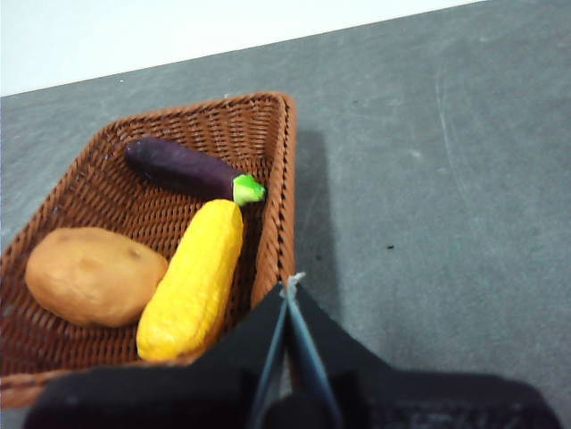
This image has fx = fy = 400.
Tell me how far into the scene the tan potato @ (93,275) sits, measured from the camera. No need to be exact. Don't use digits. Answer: twenty-three centimetres
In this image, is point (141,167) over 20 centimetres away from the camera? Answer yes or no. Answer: yes
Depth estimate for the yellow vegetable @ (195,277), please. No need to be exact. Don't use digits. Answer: twenty-three centimetres
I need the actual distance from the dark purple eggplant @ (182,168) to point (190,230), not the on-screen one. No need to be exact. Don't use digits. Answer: nine centimetres
